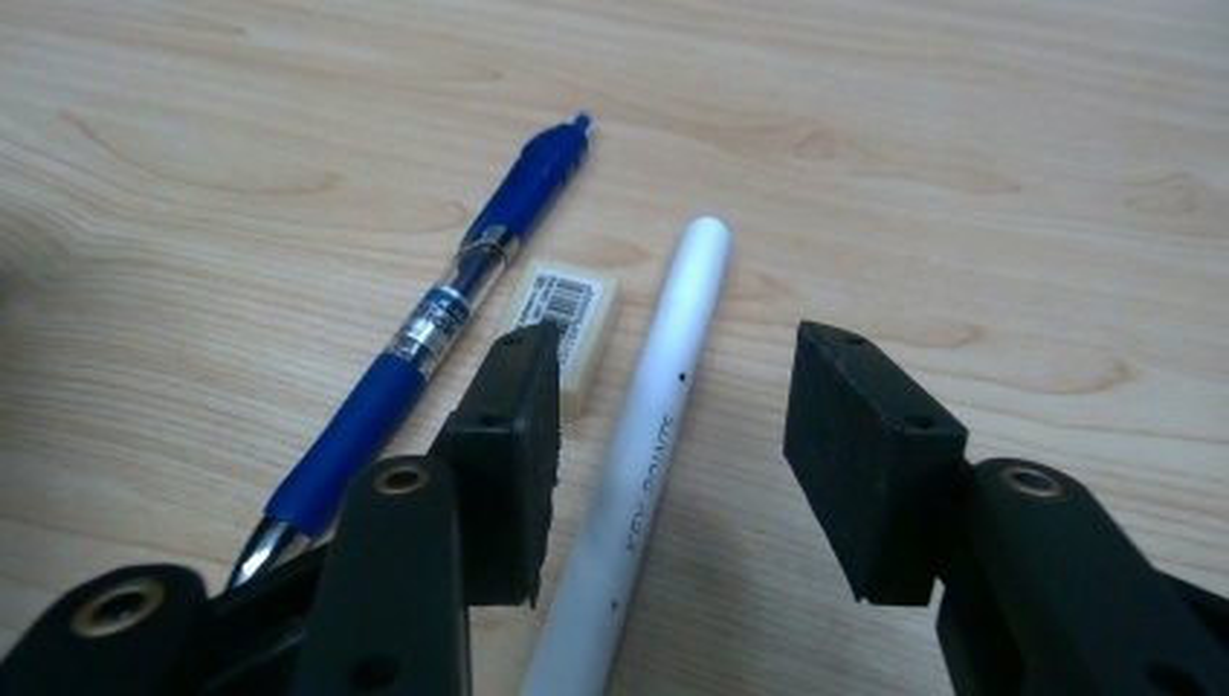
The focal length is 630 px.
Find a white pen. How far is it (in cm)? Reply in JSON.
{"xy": [578, 642], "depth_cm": 10.3}
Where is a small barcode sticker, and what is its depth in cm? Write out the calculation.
Location: (566, 297)
Edges: (526, 303), (587, 330)
Span in pixels = √((587 − 526)² + (330 − 303)²) = 67 px
True span ≈ 1.5 cm
Depth = focal length × true span / span in pixels = 630 × 1.5 / 67 = 14.1 cm
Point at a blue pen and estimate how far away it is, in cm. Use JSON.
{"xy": [305, 500], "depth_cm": 11.7}
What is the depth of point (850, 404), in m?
0.080
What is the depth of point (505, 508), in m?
0.073
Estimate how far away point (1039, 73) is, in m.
0.212
